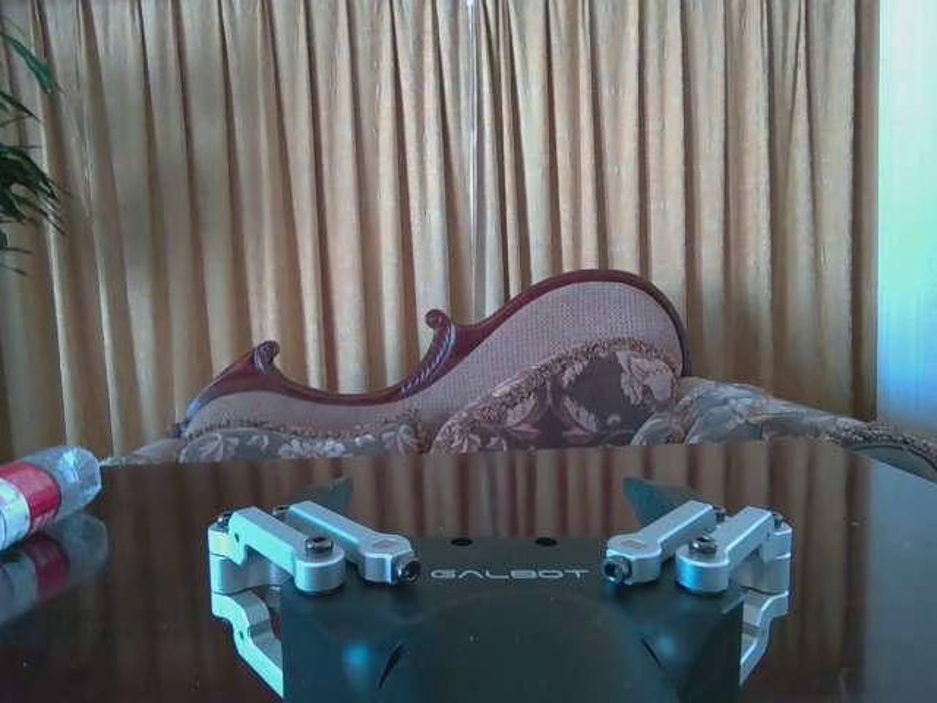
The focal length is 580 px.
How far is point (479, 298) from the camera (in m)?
2.376
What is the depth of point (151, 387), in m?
2.444
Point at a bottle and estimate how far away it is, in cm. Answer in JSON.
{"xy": [53, 482], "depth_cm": 48.5}
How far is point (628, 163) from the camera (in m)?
2.371
